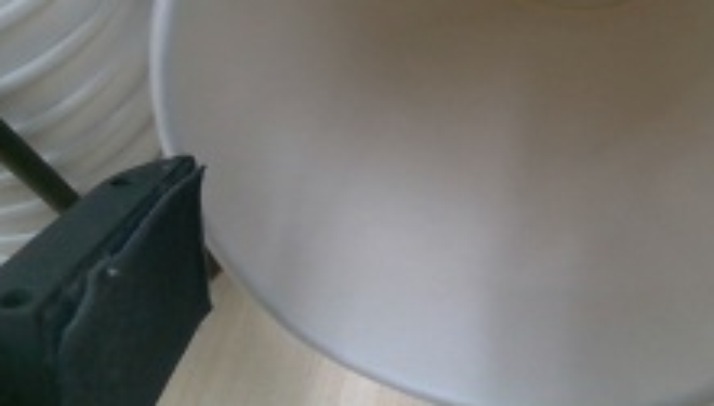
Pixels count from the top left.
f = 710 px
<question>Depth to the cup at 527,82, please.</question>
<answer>5.5 inches</answer>
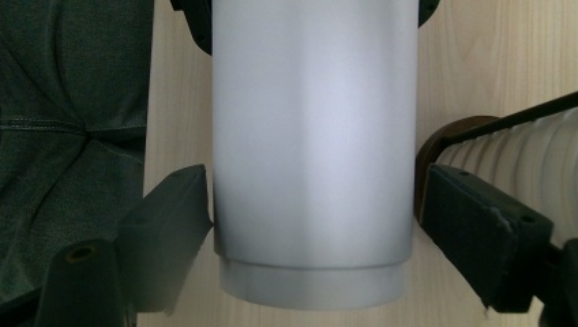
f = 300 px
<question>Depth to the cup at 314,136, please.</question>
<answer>2.8 inches</answer>
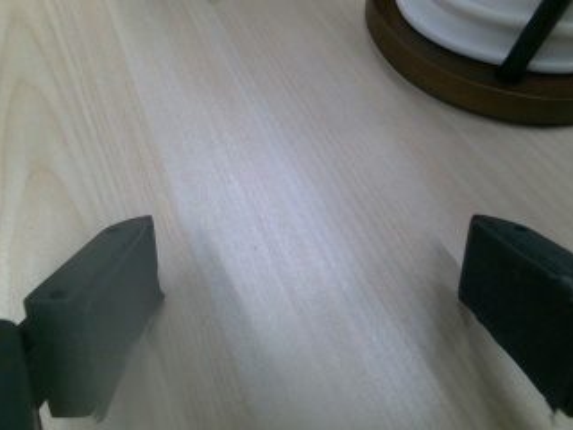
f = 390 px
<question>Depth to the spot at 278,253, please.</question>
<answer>4.2 inches</answer>
